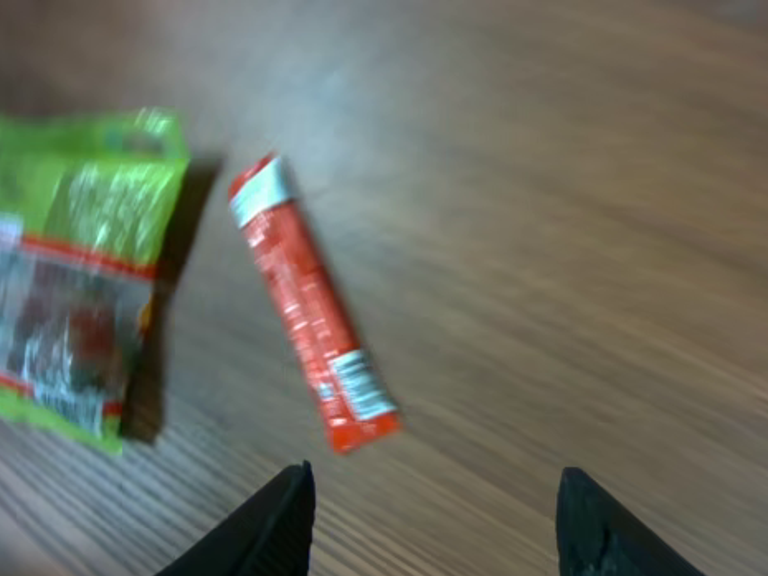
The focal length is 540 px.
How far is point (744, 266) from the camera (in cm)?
22.8
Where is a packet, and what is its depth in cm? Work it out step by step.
Location: (48, 314)
Edges: (22, 420), (94, 118)
Apparent span = sqrt((94 - 22)**2 + (420 - 118)**2) = 310 px
Actual span ~ 16.9 cm
Depth = focal length * actual span / apparent span = 540 * 16.9 / 310 = 29.4 cm
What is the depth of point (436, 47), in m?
0.27
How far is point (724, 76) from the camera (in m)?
0.24
